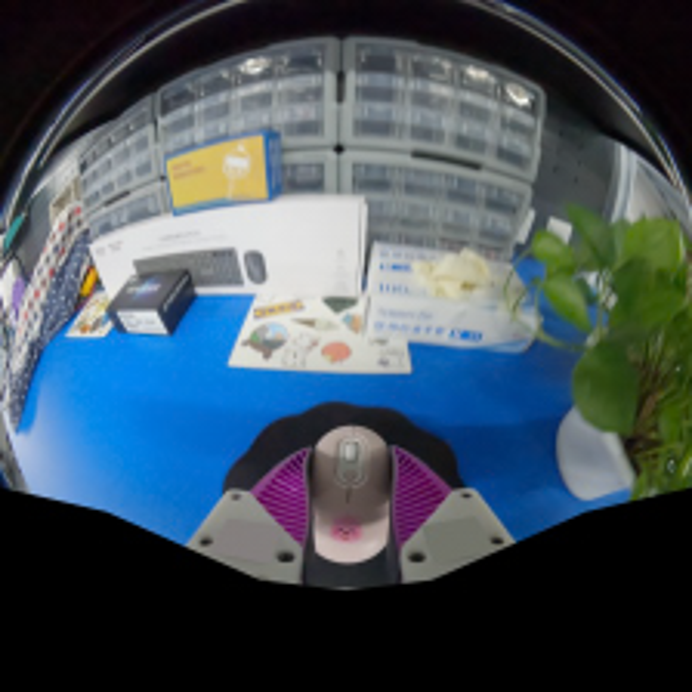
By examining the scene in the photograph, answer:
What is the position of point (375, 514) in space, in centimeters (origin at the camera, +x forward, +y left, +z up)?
(12.3, -1.5, -9.0)

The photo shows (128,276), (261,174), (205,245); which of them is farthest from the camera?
(128,276)

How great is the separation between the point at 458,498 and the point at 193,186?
39.4cm

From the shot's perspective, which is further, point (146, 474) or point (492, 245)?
point (492, 245)

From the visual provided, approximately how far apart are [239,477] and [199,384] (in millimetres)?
126

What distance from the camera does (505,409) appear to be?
0.849 feet

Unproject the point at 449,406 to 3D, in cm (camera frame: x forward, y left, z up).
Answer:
(26.6, -10.8, -6.4)

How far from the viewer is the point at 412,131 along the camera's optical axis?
252mm

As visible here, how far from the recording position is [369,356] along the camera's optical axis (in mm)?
309

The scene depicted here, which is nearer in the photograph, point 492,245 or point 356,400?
point 356,400

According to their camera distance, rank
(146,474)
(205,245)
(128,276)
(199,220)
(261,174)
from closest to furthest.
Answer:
(146,474) < (261,174) < (199,220) < (205,245) < (128,276)

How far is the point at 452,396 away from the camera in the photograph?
273 mm

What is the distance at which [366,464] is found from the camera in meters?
0.133

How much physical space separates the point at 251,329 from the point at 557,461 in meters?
0.411

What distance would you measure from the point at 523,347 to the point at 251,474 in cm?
35.4

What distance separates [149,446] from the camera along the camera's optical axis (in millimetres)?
218

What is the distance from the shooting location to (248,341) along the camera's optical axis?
325mm

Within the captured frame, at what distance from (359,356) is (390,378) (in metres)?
0.044

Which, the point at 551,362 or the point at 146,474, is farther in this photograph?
the point at 551,362

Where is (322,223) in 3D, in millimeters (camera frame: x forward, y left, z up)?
(300, 28, 145)

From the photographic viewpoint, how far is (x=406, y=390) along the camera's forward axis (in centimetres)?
27.9

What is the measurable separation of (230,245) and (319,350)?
0.621ft

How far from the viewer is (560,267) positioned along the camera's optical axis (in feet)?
0.429
